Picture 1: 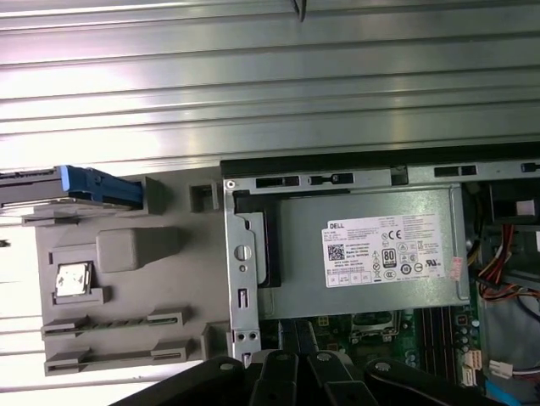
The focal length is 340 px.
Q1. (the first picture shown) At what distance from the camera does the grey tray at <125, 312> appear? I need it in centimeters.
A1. 36.2

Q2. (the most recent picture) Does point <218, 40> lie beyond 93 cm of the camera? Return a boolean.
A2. false

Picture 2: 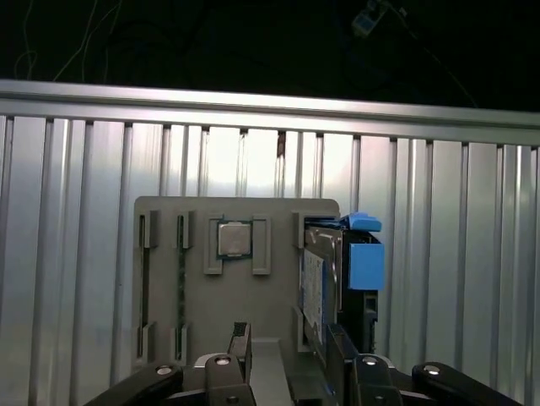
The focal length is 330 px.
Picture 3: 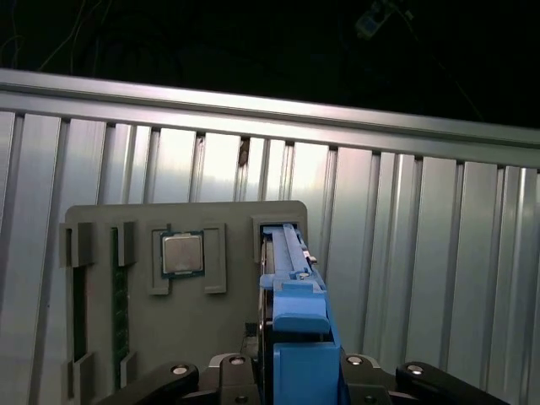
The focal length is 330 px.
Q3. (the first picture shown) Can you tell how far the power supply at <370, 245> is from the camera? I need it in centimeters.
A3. 21.6

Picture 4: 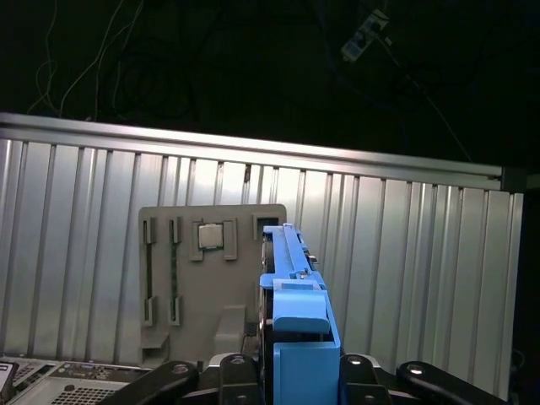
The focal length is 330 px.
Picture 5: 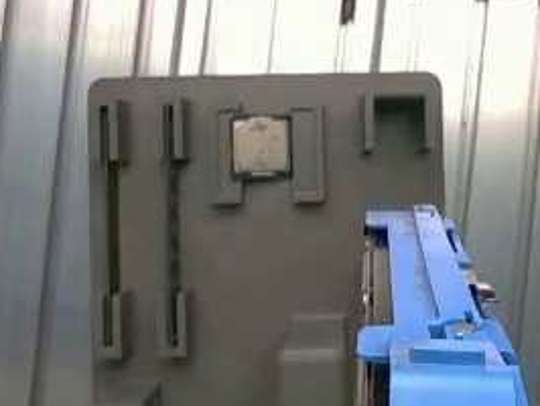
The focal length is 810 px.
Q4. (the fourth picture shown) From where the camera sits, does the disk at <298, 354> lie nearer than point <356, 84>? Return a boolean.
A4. true

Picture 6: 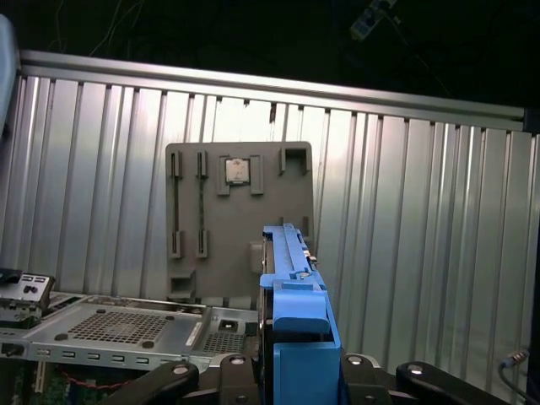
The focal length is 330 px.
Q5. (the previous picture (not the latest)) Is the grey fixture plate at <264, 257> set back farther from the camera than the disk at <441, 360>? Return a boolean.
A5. true

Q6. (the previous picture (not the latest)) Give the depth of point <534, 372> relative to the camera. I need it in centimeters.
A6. 47.4

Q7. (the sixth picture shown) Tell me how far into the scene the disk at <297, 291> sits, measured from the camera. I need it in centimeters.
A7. 11.4

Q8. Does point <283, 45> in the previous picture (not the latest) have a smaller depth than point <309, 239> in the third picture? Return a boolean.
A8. false

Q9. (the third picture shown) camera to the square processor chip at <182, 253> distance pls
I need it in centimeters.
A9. 27.8

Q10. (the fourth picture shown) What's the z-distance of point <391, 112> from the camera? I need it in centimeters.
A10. 136.5

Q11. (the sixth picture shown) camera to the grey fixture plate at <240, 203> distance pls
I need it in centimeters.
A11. 47.2

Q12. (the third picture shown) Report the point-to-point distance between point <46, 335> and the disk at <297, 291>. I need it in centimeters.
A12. 27.9

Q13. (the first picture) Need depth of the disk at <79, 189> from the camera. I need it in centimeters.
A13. 21.7

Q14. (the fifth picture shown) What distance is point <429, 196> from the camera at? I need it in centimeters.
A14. 46.9

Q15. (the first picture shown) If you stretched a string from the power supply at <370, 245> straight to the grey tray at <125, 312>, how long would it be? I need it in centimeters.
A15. 28.2

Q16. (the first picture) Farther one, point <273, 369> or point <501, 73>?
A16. point <501, 73>

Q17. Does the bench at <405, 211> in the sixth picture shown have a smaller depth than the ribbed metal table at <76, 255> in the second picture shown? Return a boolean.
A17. false

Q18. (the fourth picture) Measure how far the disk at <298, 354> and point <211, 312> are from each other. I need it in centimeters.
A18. 38.9

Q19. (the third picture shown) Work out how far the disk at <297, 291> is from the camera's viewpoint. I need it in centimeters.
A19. 11.8

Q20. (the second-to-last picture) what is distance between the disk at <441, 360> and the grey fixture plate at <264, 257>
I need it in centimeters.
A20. 36.4

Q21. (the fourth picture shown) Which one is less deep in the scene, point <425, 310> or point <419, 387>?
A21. point <419, 387>

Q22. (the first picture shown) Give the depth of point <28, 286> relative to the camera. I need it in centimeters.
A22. 36.9

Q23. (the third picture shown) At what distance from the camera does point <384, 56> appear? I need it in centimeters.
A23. 113.5

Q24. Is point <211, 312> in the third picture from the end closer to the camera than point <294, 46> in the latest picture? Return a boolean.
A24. true

